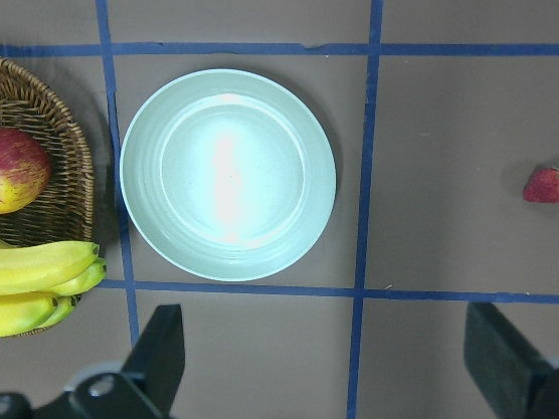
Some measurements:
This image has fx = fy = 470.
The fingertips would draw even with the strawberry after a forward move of 26.1 cm.
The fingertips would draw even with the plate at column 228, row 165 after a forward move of 28.8 cm.
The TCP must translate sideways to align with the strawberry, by 20.9 cm right.
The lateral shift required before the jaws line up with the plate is 7.5 cm left.
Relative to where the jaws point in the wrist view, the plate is 1.1 cm up.
